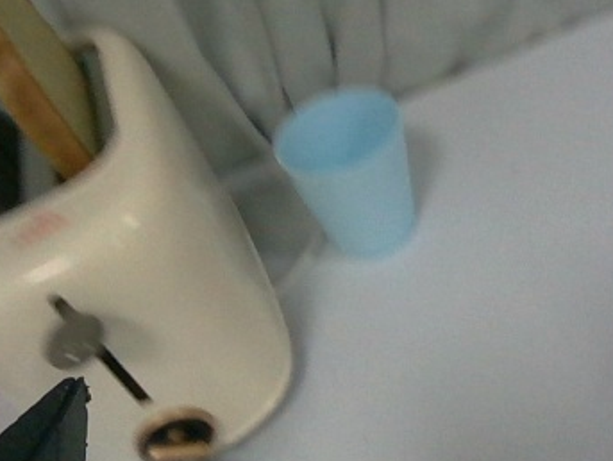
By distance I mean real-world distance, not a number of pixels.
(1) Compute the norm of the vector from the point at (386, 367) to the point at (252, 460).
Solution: About 8.6 cm
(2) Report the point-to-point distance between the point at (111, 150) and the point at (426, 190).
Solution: About 22.2 cm
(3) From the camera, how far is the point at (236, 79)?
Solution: About 48.5 cm
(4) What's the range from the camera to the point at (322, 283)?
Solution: About 44.1 cm
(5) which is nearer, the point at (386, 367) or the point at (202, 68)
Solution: The point at (386, 367)
